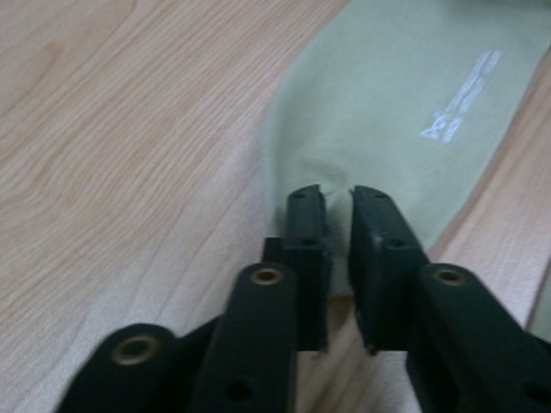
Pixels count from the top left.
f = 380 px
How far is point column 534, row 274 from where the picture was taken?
4.2 inches.
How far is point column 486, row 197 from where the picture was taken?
4.6 inches.
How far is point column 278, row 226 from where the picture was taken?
4.2 inches.
